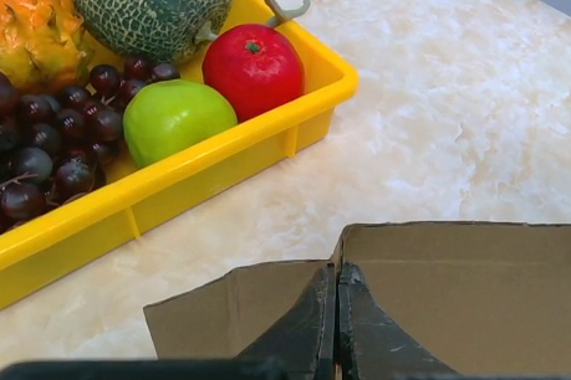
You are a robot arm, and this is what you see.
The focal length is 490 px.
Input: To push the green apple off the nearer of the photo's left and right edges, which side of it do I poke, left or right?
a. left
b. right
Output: b
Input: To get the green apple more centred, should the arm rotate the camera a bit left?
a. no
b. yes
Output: b
